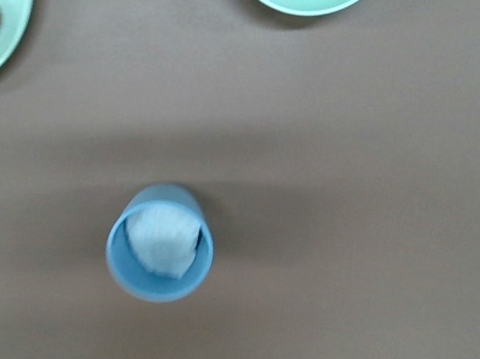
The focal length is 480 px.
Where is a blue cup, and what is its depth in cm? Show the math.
Location: (154, 287)
Endpoints: (121, 286), (199, 208)
Span in the image = √((199 − 121)² + (286 − 208)²) = 110 px
True span ≈ 8.7 cm
Depth = focal length × true span / span in the image = 480 × 8.7 / 110 = 38.0 cm
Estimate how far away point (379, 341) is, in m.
0.494
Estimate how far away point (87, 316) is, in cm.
48.7
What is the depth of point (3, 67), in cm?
41.2
